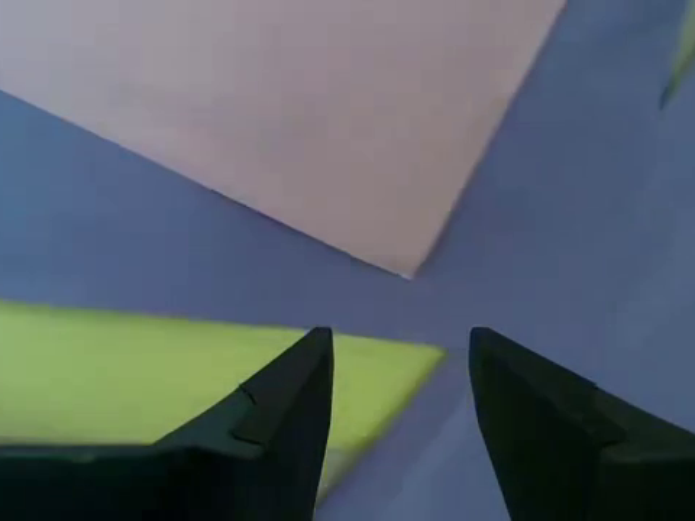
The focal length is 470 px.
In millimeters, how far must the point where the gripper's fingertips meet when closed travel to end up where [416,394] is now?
89

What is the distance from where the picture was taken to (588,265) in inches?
6.96

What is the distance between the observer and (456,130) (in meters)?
0.160

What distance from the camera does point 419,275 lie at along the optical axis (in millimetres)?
174

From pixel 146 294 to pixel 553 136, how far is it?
156 mm

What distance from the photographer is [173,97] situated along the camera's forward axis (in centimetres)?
15.3

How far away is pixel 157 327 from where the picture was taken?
175mm

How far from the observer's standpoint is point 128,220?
16.4cm

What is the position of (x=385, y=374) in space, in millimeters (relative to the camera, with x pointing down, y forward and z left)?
(45, 186, -15)

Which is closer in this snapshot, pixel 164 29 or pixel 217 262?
pixel 164 29

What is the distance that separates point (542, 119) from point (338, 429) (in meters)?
0.141

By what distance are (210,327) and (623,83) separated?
17.0 centimetres

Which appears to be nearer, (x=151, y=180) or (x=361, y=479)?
(x=151, y=180)

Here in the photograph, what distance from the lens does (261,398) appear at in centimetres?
6.9

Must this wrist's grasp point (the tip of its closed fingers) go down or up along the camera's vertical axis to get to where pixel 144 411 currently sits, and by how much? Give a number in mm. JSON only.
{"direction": "down", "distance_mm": 40}

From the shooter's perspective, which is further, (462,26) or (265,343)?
(265,343)

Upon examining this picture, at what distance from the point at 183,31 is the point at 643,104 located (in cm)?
15.6

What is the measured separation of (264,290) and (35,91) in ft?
0.320

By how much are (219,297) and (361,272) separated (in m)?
0.053

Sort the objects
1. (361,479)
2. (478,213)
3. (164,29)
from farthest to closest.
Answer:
(361,479), (478,213), (164,29)

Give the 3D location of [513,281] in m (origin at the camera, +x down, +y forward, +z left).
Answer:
(0.008, 0.177, -0.063)

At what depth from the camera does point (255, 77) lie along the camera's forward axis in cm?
15.2

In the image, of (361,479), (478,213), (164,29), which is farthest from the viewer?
(361,479)

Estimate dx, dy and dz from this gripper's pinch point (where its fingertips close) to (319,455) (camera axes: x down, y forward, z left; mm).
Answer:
(16, -24, 17)

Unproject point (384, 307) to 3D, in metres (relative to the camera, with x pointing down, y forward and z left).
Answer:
(0.018, 0.178, -0.014)

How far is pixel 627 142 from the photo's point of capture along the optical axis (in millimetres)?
164

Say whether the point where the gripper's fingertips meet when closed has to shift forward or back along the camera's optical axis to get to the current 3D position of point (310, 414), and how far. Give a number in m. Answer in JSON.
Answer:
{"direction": "back", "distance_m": 0.033}
